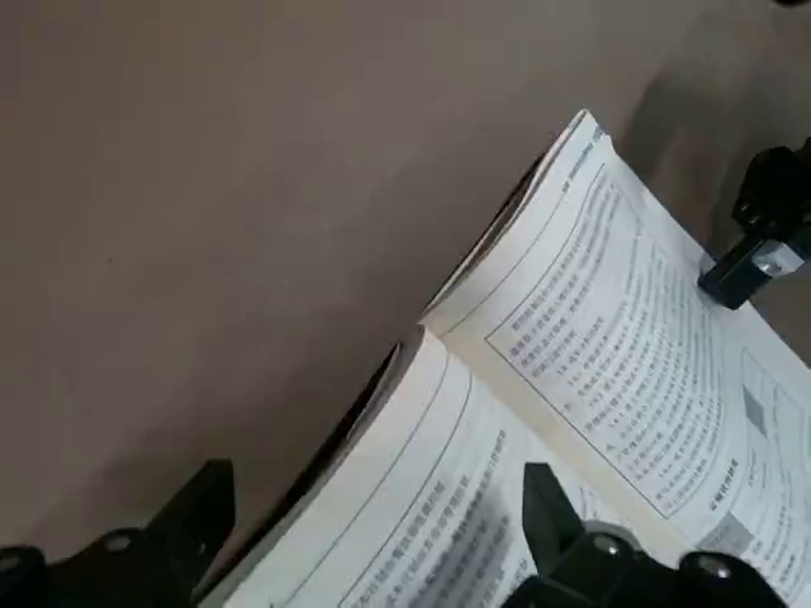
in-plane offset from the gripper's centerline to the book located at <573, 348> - 7 centimetres right / 3 centimetres up
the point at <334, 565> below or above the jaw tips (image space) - below
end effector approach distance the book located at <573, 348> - 5 centimetres
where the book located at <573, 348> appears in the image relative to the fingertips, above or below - above
